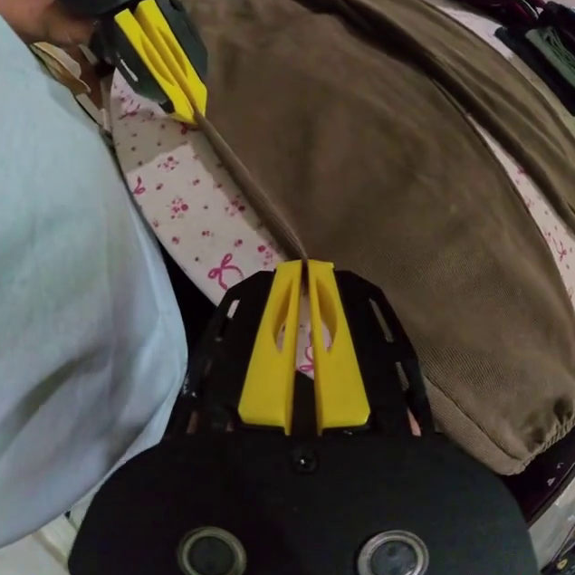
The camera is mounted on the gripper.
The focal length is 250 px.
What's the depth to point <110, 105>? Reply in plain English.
The depth of point <110, 105> is 228 millimetres.
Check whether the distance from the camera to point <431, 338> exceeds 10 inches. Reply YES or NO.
NO
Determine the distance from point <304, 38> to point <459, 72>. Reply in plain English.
The real-world distance between point <304, 38> and point <459, 72> is approximately 215 millimetres.
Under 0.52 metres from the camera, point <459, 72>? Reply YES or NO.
YES
